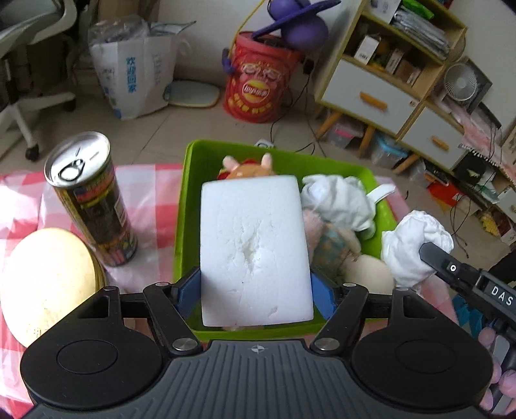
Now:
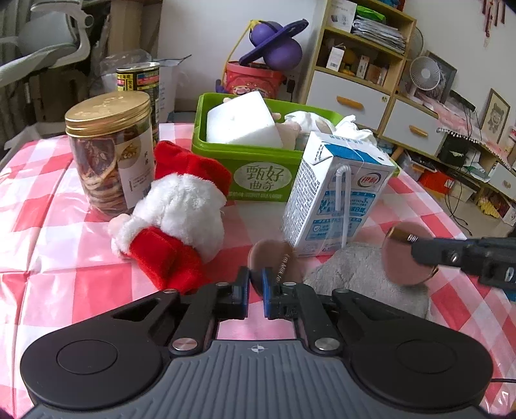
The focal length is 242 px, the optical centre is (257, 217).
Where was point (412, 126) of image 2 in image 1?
[435, 137]
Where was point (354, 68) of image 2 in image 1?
[384, 60]
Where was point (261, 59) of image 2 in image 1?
[278, 31]
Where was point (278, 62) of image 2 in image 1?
[298, 41]
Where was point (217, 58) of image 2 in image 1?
[227, 25]
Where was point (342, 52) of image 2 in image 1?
[376, 43]
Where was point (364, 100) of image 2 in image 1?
[390, 100]
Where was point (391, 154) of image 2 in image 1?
[405, 158]
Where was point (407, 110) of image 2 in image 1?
[434, 120]
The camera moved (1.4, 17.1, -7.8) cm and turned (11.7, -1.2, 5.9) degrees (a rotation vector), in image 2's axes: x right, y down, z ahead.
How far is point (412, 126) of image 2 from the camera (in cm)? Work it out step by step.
Same point in image 1: (435, 137)
Lens distortion: too large to triangulate
Estimated depth ~ 90.4 cm
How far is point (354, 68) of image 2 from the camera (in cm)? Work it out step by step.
Same point in image 1: (384, 60)
Lens distortion: too large to triangulate
Estimated depth ~ 90.6 cm
